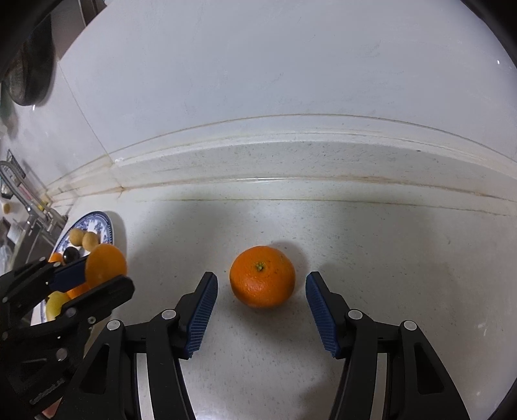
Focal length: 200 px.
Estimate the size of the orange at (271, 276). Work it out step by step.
Actual span: about 4.0 cm
Edges: (229, 276), (295, 276)
Apparent span = 295 - 229 = 66 px
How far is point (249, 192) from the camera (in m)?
0.196
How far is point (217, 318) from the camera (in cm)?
12.8
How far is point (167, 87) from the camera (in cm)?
14.1
